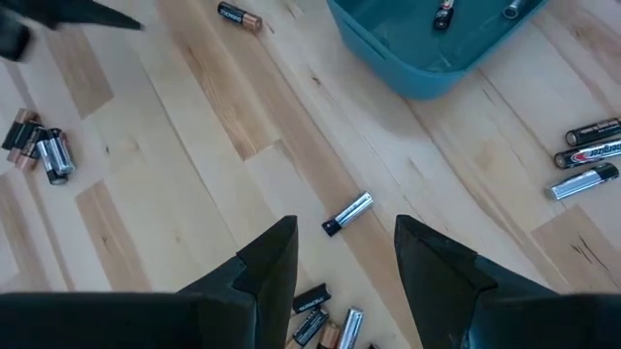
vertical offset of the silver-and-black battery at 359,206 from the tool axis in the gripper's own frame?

down 6.4 centimeters

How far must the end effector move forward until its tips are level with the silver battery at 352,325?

~10.1 centimeters

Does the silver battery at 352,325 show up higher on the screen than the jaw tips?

no

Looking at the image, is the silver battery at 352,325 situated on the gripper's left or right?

right

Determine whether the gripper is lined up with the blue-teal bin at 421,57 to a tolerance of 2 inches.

no

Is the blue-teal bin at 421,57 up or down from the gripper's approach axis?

up

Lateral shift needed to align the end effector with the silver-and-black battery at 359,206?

right 2.9 centimeters

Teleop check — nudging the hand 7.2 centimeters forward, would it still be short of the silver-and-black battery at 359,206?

yes

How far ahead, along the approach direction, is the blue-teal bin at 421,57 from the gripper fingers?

~21.4 centimeters

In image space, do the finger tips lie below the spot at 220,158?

yes

